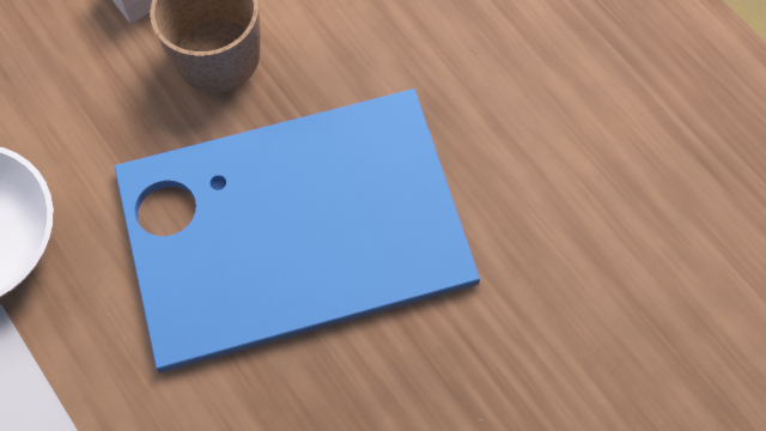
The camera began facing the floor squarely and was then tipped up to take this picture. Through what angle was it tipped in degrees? 23
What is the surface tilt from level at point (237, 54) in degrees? 86
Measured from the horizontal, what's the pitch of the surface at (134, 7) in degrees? 90
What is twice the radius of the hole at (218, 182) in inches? 0.4
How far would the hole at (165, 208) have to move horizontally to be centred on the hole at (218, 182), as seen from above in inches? 1.2
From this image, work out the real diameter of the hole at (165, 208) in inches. 1.3
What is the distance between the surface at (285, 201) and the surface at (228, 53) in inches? 3.3
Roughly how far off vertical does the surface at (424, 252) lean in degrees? 90
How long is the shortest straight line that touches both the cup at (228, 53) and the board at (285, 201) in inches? 1.2
